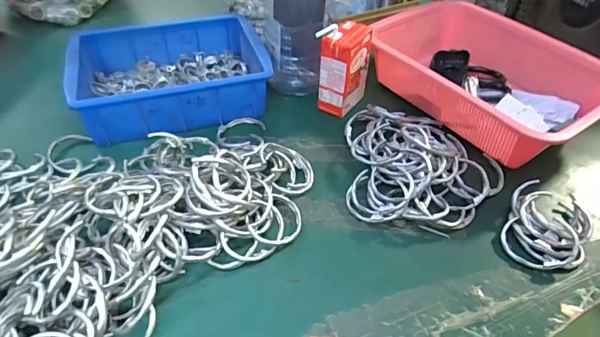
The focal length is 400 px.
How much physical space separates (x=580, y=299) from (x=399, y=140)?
238 mm

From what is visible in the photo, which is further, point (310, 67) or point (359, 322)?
point (310, 67)

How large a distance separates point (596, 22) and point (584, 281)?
46.4 cm

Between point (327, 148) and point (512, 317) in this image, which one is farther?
point (327, 148)

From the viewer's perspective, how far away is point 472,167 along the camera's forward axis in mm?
463

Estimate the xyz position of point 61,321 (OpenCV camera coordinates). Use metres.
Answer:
(-0.195, 0.125, 0.327)

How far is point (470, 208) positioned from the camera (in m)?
0.43

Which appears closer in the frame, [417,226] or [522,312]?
[522,312]

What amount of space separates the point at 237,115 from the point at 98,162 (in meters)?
0.18

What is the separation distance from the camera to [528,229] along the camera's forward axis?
40.8cm

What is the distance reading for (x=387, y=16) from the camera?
62.4 cm

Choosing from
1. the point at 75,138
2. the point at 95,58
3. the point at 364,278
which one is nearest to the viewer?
the point at 364,278

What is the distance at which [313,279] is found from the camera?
1.239 ft

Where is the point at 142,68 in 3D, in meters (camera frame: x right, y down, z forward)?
(-0.231, -0.147, 0.588)

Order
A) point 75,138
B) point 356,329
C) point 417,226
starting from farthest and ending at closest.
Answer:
point 75,138 → point 417,226 → point 356,329

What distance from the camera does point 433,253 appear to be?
40.7cm

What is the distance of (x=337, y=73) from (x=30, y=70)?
49.8cm

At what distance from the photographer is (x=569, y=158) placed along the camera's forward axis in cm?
50.7

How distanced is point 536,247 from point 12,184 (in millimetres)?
552

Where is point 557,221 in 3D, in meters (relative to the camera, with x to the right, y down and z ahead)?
(0.259, 0.054, 0.403)

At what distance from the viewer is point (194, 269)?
0.38 m

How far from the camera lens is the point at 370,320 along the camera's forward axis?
35.3cm

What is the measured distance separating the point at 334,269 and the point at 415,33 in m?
0.43
